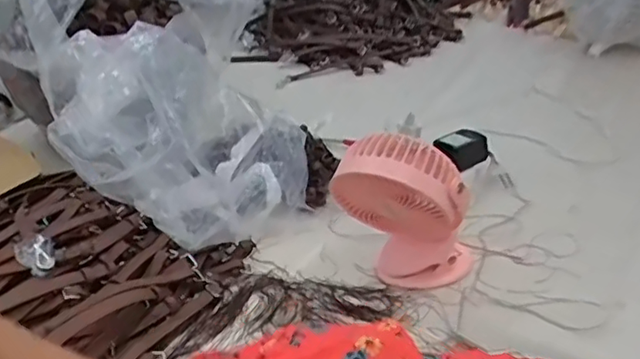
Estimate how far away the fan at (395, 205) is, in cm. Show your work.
Opposite edges: (401, 134), (401, 287)
Actual size ≈ 17.4 cm
Size in pixels = 287 − 134 = 153 px
Focal length ≈ 580 px
Depth = focal length × actual size ÷ size in pixels = 580 × 17.4 ÷ 153 = 66.0 cm
